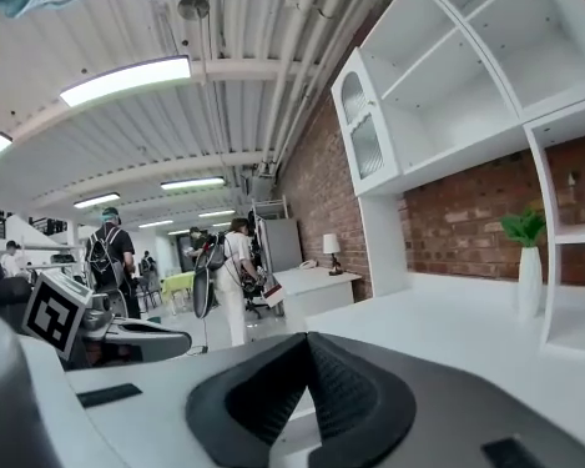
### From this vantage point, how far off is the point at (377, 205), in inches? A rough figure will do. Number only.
35

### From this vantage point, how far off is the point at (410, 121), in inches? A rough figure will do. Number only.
25

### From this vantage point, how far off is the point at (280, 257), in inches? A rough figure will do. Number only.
115

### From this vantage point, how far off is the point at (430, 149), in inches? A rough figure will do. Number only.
25

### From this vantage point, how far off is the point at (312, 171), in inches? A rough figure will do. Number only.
88

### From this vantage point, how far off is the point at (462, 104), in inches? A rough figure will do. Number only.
19

